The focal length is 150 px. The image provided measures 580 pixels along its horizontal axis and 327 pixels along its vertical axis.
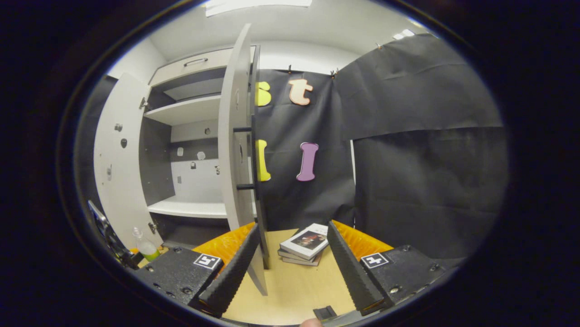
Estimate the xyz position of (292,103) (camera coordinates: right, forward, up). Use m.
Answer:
(0.015, 0.992, 0.538)

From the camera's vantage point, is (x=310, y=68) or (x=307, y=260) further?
(x=310, y=68)

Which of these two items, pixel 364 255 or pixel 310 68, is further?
pixel 310 68

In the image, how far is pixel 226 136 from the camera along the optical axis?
0.175 meters

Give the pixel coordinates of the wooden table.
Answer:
[295,291]

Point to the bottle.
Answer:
(145,247)

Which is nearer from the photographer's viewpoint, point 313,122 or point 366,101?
point 366,101

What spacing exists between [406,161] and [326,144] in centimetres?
59.6

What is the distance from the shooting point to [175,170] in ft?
1.975

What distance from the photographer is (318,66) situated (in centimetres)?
104.0

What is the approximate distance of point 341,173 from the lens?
103.9cm

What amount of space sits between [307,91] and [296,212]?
3.493 ft

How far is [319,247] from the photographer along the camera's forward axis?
0.527 meters

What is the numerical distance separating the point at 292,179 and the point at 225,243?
2.966 feet

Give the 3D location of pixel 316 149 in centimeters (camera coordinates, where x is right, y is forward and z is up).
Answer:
(18.3, 101.7, 14.2)

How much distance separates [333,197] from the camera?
40.53 inches

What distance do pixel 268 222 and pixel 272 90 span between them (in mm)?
1121

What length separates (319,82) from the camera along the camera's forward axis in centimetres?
102.0

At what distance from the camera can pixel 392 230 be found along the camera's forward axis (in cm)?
59.8
